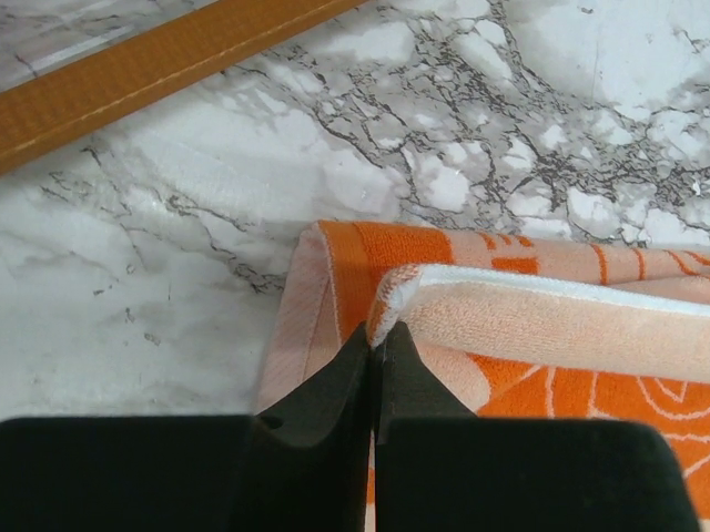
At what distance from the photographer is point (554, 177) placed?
24.5cm

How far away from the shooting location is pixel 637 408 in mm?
262

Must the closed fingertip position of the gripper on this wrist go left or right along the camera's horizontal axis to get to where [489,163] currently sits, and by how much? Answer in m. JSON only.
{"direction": "right", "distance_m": 0.059}

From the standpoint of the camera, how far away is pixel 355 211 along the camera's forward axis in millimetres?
217

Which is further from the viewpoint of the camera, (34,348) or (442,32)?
(442,32)

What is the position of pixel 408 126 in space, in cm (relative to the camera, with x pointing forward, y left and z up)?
(22.2, -2.5, 6.4)

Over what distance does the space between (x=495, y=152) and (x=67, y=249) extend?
0.189m

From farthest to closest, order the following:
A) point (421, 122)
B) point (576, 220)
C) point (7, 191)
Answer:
1. point (576, 220)
2. point (421, 122)
3. point (7, 191)

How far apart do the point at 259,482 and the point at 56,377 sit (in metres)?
0.184

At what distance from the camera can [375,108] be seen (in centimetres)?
21.7

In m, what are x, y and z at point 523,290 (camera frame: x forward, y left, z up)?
(0.156, -0.056, -0.008)

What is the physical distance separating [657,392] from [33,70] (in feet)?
1.106

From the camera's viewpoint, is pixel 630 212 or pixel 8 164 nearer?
pixel 8 164

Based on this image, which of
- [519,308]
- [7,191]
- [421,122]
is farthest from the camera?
[421,122]

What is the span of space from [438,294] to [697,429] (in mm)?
249

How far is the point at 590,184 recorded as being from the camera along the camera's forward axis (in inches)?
9.94

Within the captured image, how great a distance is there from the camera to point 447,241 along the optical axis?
204mm

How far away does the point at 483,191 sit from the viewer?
0.234m

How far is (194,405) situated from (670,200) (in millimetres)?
280

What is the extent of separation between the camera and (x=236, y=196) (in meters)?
0.202

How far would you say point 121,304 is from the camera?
0.193 meters

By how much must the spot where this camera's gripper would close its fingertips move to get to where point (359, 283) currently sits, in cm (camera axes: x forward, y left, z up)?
(2.8, 0.6, 1.4)

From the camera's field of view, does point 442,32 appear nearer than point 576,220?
Yes

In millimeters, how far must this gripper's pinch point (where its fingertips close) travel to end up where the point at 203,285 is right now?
87

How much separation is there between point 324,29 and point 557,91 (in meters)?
0.124

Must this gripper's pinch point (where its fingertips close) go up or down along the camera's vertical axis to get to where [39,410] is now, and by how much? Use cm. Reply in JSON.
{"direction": "down", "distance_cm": 3.3}

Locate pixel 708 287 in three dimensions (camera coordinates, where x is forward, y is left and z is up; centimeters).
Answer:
(25.5, -20.3, -1.2)
